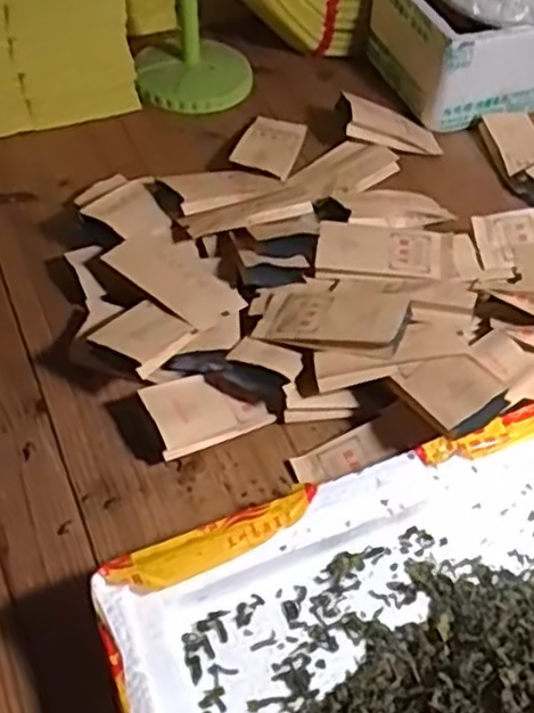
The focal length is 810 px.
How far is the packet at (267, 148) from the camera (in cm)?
80.2
